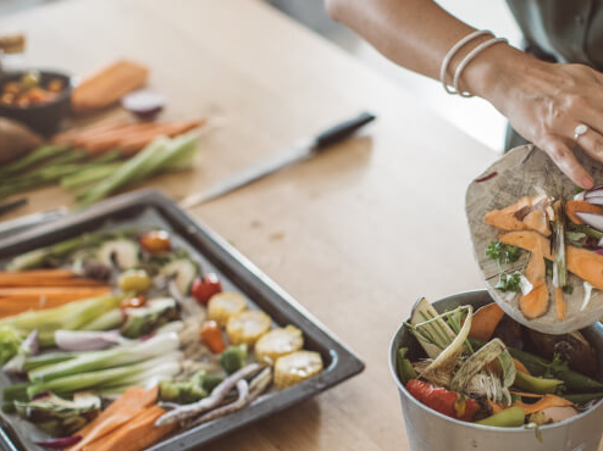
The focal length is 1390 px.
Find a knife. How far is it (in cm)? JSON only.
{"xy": [281, 161], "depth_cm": 166.3}
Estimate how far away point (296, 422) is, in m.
1.26
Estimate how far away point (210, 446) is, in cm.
123.4
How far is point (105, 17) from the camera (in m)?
2.09
